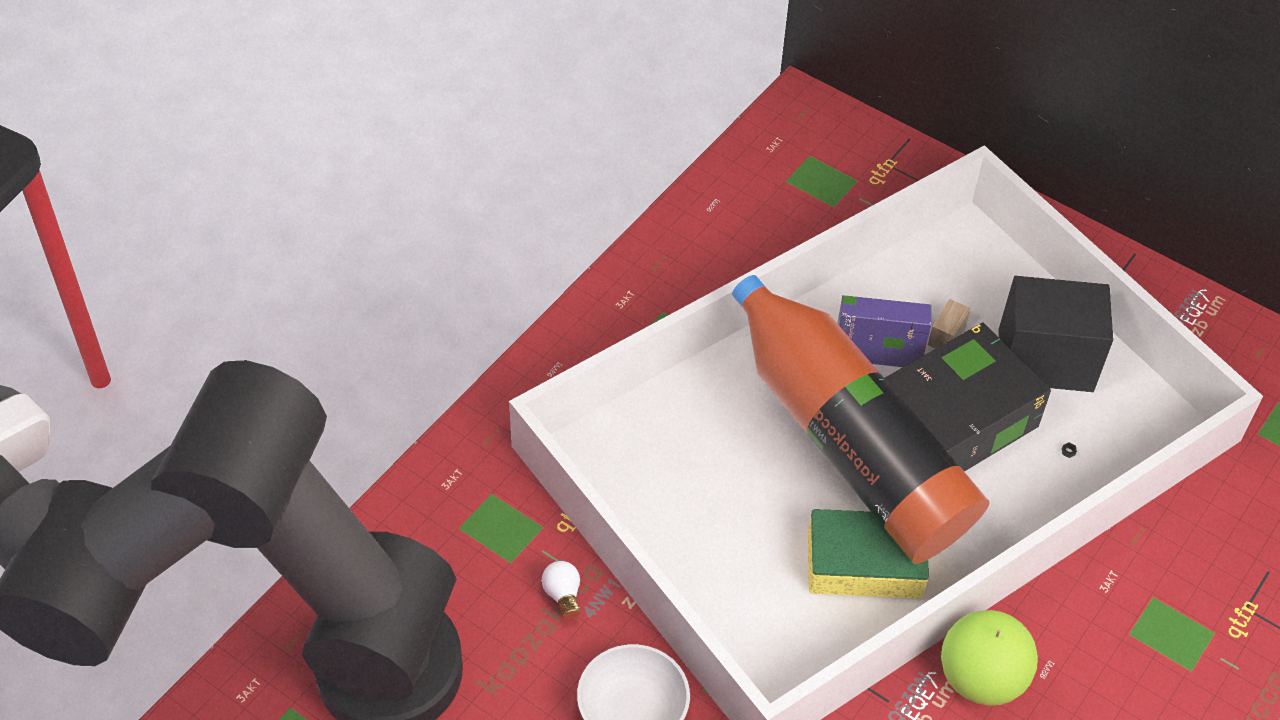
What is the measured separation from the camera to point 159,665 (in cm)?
231.6

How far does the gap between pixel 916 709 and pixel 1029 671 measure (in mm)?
108

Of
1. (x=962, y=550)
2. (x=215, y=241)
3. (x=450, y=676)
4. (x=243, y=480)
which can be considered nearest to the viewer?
(x=243, y=480)

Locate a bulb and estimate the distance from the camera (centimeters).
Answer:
[563, 587], 165.6 centimeters

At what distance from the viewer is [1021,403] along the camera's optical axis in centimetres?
174.9

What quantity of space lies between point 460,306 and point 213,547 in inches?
20.30

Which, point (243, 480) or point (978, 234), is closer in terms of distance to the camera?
point (243, 480)

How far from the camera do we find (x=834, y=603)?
5.522 ft

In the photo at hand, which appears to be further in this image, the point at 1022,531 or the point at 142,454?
the point at 142,454

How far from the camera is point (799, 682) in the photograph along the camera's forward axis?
163.3 cm

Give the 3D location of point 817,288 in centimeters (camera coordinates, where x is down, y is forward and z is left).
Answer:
(-7.5, 191.2, -18.6)

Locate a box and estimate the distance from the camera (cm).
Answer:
(886, 328), 180.5 cm

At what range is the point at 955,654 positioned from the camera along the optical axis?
159.0cm

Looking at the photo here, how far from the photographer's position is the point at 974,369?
1.773 meters

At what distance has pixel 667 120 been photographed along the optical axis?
292.6 cm

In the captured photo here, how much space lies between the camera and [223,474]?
133.9 cm

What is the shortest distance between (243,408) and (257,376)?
0.101 ft

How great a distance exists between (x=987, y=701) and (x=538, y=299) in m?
1.254

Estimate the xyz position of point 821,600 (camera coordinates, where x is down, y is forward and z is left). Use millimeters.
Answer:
(222, 1685, -167)
